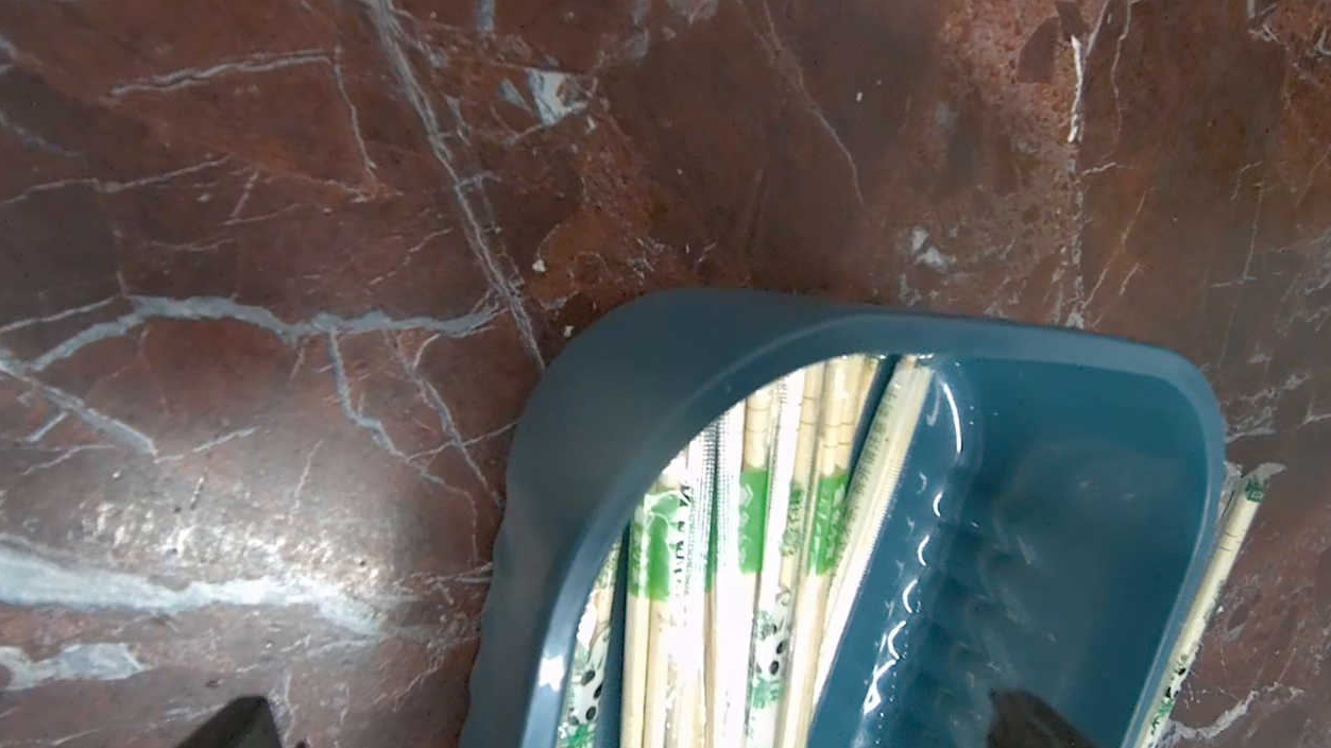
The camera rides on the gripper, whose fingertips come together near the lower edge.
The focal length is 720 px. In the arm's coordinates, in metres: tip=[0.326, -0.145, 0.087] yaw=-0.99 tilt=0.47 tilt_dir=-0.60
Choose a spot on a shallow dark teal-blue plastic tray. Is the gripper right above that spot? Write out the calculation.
Shallow dark teal-blue plastic tray: at (1041, 554)
Spot straight below the gripper: (486, 472)
Offset right in the image ≈ 0.147 m
Offset up in the image ≈ -0.040 m
Image right, in the arm's axes = (cos(yaw), sin(yaw)) = (cos(-0.99), sin(-0.99)) = (0.549, -0.836)
Image up, in the arm's axes = (-sin(yaw), cos(yaw)) = (0.836, 0.549)
Move = offset right × image right + offset up × image up = 0.147 × (0.549, -0.836) + (-0.040) × (0.836, 0.549) = (0.047, -0.145) m
Target = tip + move = (0.326, -0.145) + (0.047, -0.145) = (0.373, -0.290) m
Length of the move = √(0.047² + (-0.145)²) = 0.152 m
Lined up (within 0.02 m)? 0.152 ≥ 0.02, so no
